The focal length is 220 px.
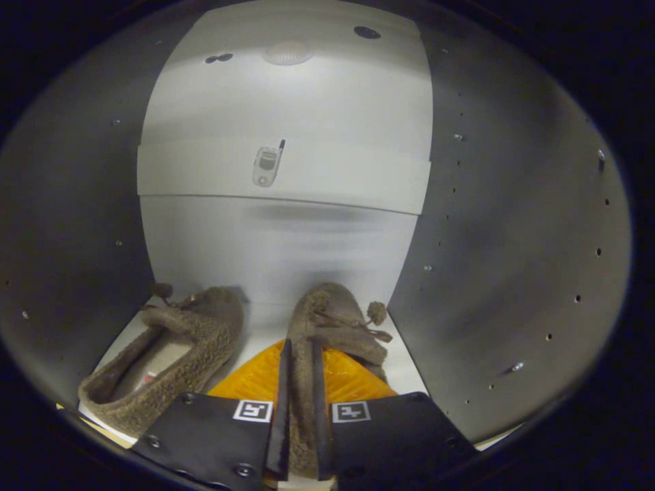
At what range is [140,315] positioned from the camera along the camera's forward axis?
19.3 cm

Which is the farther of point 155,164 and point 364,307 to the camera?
point 364,307

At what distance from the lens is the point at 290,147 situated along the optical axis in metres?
0.207

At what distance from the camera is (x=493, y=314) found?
11.9 cm

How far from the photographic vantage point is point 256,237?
0.243m

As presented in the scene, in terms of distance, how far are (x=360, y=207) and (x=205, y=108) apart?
0.221 metres

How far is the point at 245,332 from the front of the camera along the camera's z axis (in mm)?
218

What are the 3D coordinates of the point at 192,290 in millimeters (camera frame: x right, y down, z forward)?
(-188, 72, 266)

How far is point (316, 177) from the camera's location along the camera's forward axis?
0.223 metres

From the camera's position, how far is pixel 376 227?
25.2 cm

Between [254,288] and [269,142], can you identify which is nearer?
[269,142]

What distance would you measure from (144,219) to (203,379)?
0.227 metres

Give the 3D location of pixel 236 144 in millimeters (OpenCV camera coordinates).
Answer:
(-92, -123, 197)

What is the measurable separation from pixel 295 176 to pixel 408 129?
144 millimetres

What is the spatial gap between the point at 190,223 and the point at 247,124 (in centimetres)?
14.3

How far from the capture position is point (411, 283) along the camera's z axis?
0.813ft

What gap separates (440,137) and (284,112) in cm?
17.0

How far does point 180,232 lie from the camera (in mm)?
227

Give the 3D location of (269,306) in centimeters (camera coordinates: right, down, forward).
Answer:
(-7.6, 9.2, 27.6)

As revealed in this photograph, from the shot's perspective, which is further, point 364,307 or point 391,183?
point 364,307

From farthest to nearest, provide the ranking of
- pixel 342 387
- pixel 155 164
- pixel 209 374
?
1. pixel 155 164
2. pixel 209 374
3. pixel 342 387

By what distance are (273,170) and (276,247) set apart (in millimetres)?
100

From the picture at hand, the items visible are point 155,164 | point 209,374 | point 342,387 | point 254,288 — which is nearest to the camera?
point 342,387
